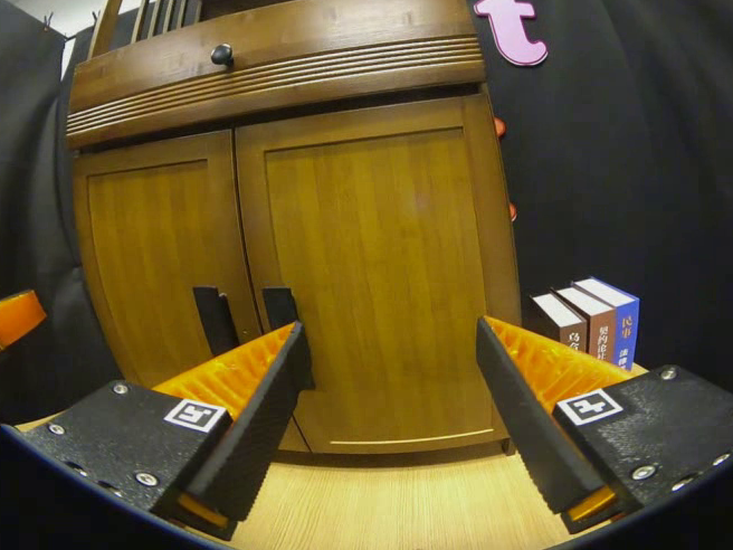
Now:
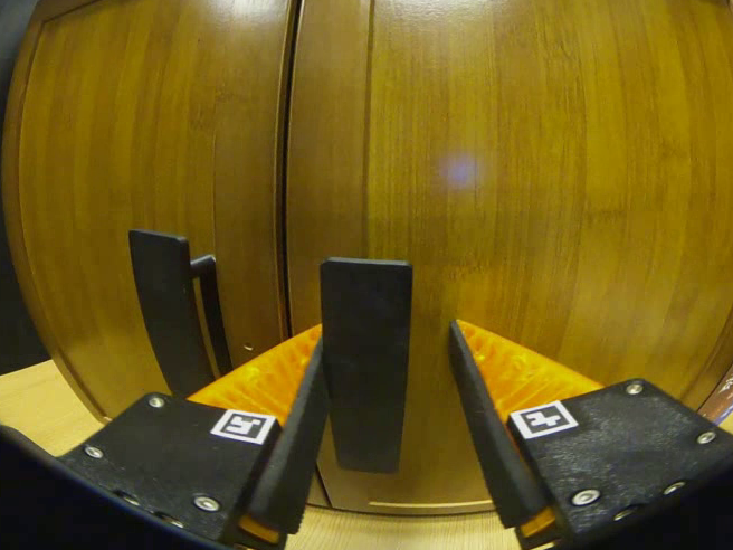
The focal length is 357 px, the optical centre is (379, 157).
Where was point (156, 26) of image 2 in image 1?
[173, 193]
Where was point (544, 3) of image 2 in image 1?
[339, 175]
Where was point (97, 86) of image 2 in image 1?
[148, 222]
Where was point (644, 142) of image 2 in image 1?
[391, 231]
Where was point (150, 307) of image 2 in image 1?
[205, 317]
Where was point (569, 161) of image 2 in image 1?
[354, 244]
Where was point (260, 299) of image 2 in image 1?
[247, 309]
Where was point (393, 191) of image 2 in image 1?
[288, 262]
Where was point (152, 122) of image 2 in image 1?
[185, 240]
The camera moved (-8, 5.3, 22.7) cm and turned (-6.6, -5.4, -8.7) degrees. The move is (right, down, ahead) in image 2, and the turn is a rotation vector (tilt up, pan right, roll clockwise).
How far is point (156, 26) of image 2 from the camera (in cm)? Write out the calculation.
Same point in image 1: (173, 193)
Lens distortion: too large to triangulate
Depth by eye ≈ 15.8 cm
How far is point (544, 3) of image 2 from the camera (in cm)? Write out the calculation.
Same point in image 1: (339, 175)
Lens distortion: too large to triangulate
Depth by eye ≈ 13.4 cm
